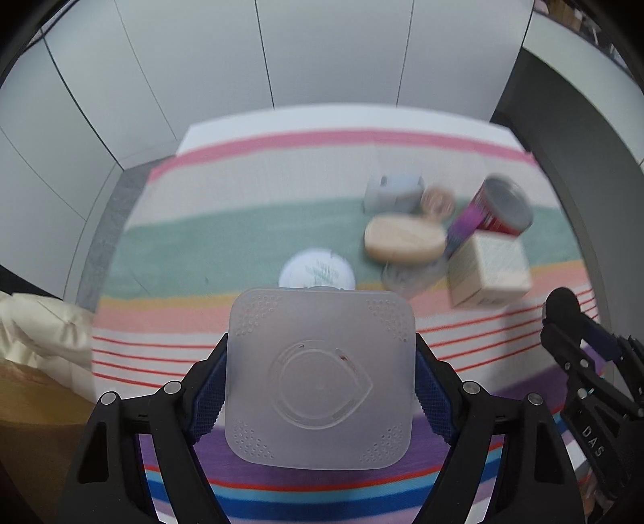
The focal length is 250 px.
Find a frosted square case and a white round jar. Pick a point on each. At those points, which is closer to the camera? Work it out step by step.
Frosted square case: at (320, 381), depth ≈ 9.0 cm
White round jar: at (317, 272), depth ≈ 18.0 cm
Depths: 9.0 < 18.0
Closer to the camera: frosted square case
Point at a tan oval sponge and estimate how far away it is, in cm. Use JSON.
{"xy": [405, 238], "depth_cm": 16.7}
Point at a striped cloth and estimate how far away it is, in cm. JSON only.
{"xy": [250, 202], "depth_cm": 22.7}
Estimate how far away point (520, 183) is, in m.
0.239
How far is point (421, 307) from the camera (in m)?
0.185
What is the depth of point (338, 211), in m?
0.220
